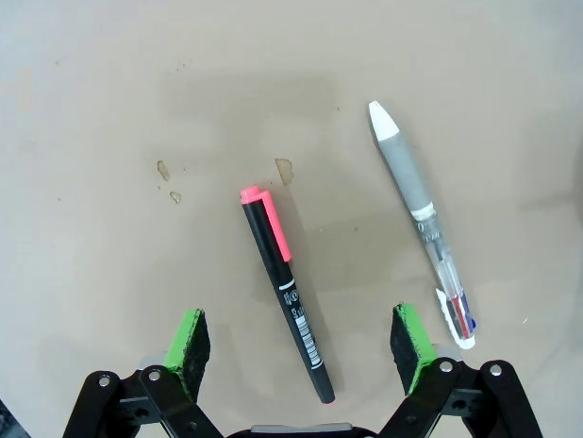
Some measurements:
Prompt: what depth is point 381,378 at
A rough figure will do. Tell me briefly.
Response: Roughly 18cm.

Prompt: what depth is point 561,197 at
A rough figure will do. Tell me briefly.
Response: Roughly 15cm.

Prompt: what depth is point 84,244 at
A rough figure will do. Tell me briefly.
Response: Roughly 17cm.

